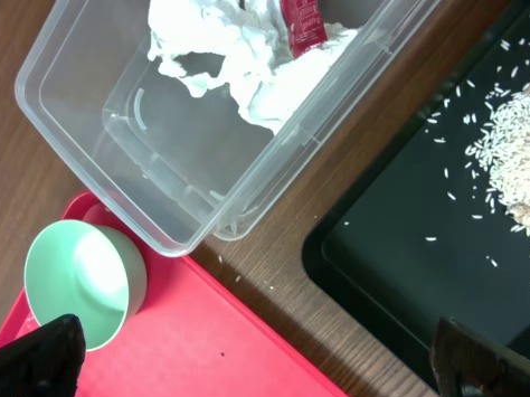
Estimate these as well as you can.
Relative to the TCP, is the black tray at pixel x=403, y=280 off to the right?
Yes

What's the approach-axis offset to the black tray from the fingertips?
15.8 cm

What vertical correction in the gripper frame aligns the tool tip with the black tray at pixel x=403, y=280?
10.2 cm down

